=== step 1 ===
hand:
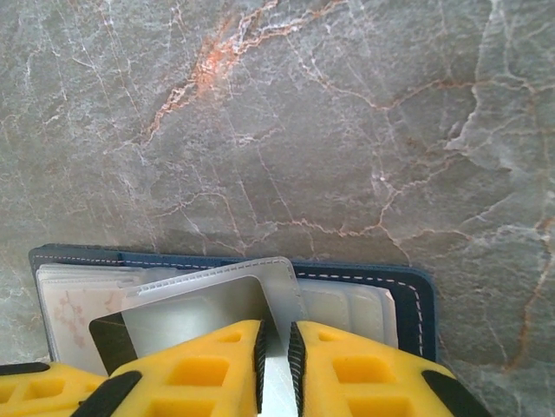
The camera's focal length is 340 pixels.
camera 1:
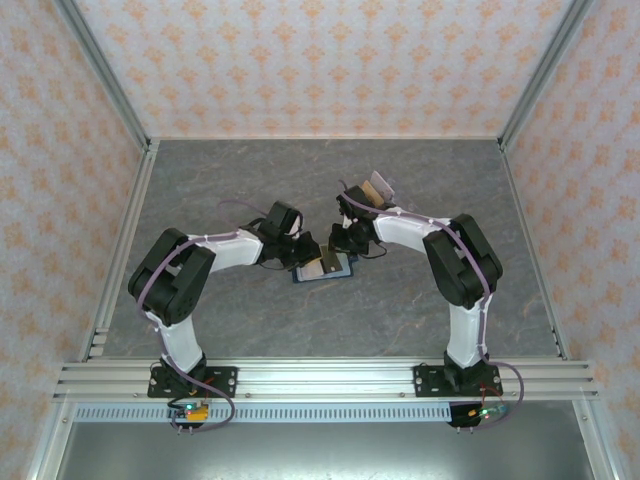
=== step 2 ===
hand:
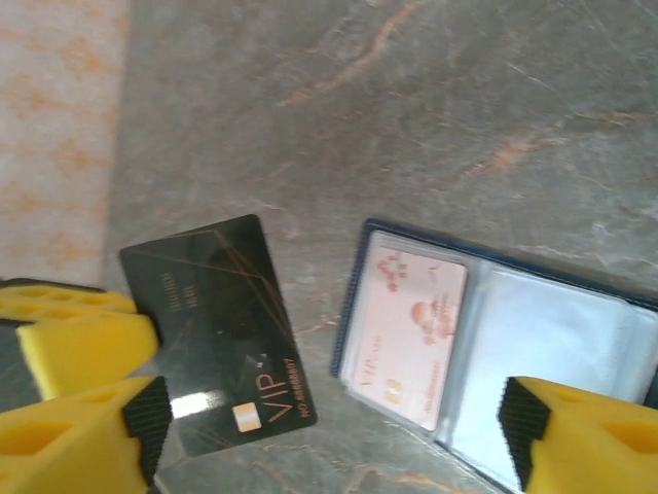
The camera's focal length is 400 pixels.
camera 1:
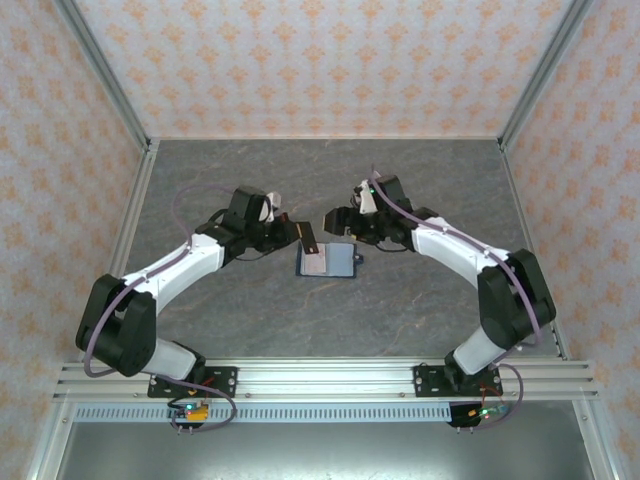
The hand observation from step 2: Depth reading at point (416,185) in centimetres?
22.6
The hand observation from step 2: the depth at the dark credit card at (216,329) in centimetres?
14.9
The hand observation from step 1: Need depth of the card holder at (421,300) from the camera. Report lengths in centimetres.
7.9
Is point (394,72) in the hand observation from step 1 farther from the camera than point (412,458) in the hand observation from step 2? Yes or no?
no
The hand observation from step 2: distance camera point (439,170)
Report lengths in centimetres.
21.6
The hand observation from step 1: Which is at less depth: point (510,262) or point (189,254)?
point (510,262)
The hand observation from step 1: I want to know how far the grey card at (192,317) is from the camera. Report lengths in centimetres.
10.5
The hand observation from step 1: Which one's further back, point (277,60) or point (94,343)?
point (94,343)
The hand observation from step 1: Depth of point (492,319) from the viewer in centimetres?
7.5
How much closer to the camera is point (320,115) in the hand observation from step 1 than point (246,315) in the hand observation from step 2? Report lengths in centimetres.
6.8
